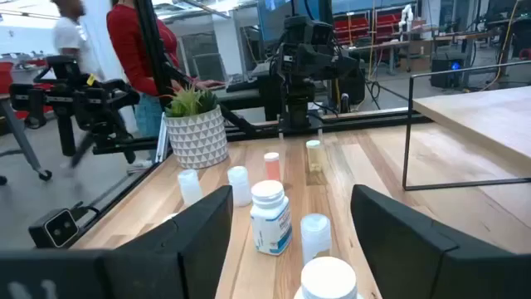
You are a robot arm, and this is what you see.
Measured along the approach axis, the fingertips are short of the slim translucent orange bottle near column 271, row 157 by 34.7 centimetres.
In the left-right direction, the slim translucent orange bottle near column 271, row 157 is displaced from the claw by 0.8 centimetres to the left.
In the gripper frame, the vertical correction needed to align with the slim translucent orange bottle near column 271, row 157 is 12.1 centimetres down.
